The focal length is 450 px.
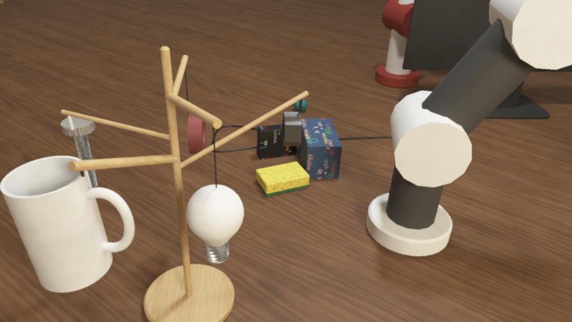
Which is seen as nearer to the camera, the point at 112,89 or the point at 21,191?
the point at 21,191

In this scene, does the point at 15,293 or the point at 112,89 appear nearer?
the point at 15,293

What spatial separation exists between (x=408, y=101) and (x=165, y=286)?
46.4 centimetres

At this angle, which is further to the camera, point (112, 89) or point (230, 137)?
point (112, 89)

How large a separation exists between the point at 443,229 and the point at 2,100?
114.7 centimetres

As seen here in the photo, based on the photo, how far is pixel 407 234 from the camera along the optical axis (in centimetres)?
73.0

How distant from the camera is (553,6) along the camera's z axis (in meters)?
0.53

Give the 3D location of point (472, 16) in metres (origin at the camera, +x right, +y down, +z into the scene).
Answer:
(0.478, -0.370, 1.150)

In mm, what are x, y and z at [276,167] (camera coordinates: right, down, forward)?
(-20, 14, 903)

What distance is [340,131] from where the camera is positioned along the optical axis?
1115 millimetres

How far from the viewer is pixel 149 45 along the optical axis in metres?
1.67

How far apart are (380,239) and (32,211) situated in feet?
1.74

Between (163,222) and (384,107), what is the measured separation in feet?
2.39

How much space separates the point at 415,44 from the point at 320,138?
45.6 cm

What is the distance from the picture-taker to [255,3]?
235.4 cm

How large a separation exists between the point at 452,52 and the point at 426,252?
2.215ft

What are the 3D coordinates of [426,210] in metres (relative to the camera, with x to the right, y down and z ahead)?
(0.227, 0.080, 0.724)

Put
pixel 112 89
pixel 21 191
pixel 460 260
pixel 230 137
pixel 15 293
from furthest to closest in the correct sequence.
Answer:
1. pixel 112 89
2. pixel 460 260
3. pixel 15 293
4. pixel 230 137
5. pixel 21 191

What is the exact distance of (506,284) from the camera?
692 millimetres

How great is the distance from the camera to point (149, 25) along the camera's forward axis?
189.4 cm

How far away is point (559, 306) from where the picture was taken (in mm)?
658

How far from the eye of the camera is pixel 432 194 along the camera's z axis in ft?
2.33

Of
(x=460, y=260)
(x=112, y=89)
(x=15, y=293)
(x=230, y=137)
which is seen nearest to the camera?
(x=230, y=137)
